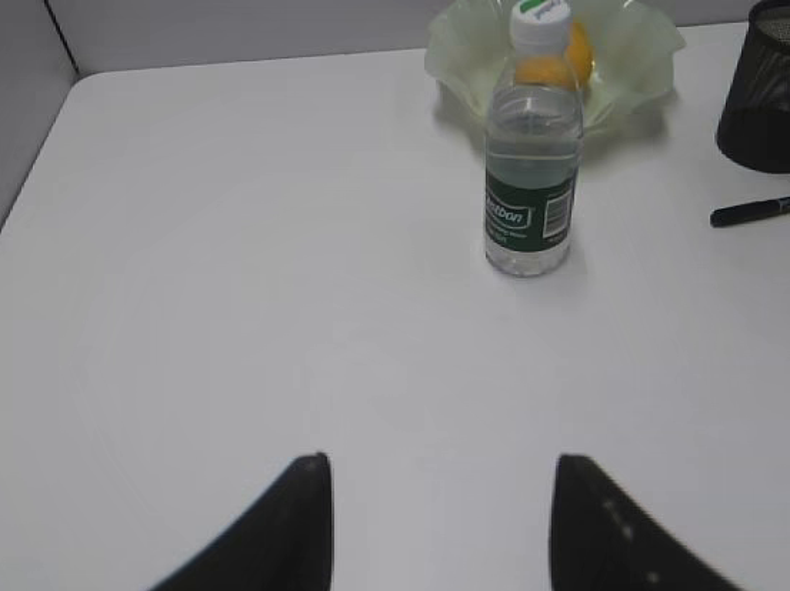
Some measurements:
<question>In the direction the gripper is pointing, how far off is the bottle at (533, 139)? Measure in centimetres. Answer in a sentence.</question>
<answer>In the pointing direction, the distance still to close between the jaws and the bottle at (533, 139) is 31.1 centimetres.</answer>
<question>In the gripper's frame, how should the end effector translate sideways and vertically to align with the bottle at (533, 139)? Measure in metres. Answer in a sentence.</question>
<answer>The alignment correction needed for the bottle at (533, 139) in the end effector's frame is 0.057 metres to the right and 0.028 metres up.</answer>
